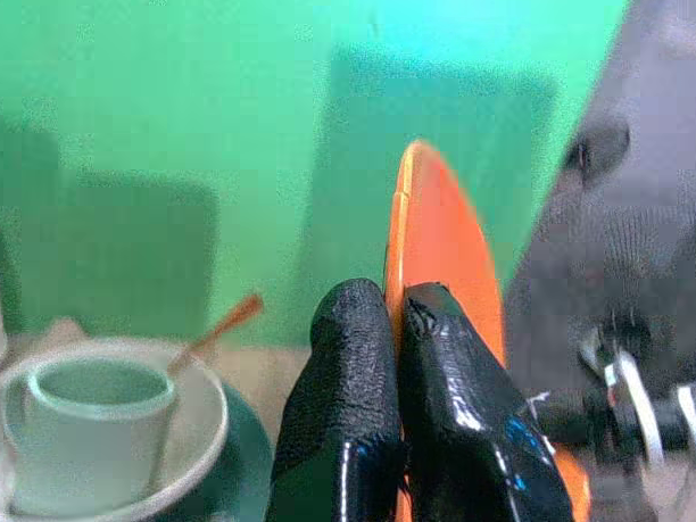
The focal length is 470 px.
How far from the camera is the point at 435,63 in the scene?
1.416 ft

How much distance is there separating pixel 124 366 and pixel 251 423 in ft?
0.378

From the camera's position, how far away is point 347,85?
0.426 metres

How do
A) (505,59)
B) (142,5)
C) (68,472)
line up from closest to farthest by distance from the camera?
(68,472) < (142,5) < (505,59)

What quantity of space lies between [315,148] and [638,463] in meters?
0.399

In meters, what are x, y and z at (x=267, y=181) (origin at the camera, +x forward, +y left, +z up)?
(0.452, 0.078, 0.077)

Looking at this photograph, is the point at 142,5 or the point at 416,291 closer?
the point at 416,291

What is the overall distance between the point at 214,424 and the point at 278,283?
0.606 feet

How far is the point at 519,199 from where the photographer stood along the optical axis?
1.683 feet

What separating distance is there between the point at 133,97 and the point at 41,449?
10.87 inches

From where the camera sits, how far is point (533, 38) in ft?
1.435

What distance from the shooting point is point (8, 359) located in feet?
1.437

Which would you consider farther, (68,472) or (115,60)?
(115,60)

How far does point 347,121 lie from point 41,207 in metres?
0.290

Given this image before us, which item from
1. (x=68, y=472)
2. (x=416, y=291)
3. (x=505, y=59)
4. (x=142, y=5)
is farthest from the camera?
(x=505, y=59)

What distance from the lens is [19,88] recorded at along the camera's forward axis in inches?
14.71

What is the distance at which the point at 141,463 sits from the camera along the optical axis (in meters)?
0.310

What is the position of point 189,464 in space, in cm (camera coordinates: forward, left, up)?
(32.9, 11.2, -14.4)

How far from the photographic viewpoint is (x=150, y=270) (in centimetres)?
46.6

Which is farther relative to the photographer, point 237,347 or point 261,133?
point 237,347

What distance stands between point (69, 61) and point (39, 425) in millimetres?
276

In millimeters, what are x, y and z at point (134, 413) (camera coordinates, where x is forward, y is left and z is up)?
(296, 136, -97)

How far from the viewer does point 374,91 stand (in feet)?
1.423
